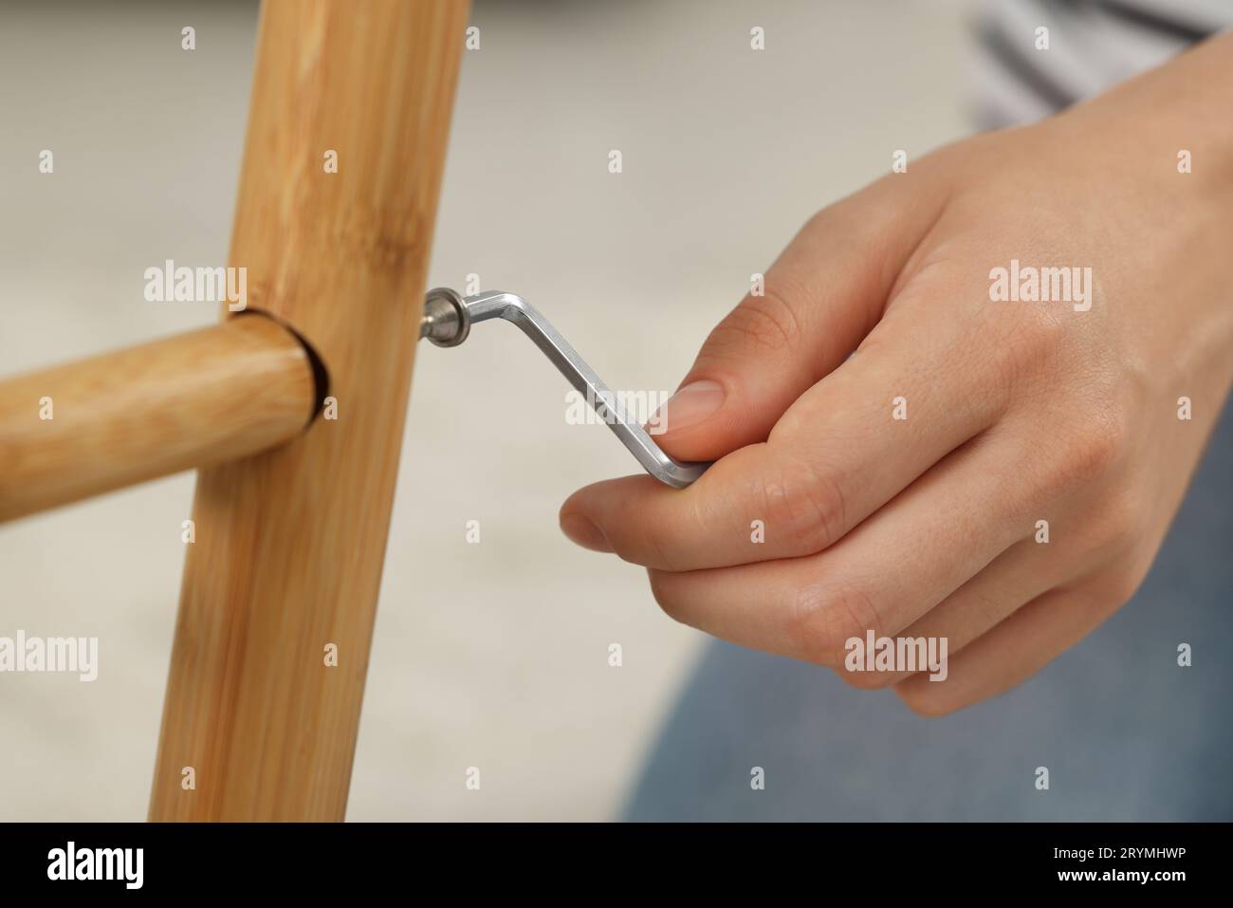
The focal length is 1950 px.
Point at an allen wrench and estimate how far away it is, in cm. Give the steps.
Location: (567, 361)
Opposite edges: (436, 287), (701, 475)
Apparent span = sqrt((701 - 436)^2 + (475 - 287)^2) = 325 px
Physical span ≈ 5.3 cm
Depth = focal length * physical span / apparent span = 1950 * 5.3 / 325 = 31.8 cm
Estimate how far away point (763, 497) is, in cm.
33.5
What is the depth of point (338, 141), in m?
0.276
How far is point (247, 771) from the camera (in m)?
0.303
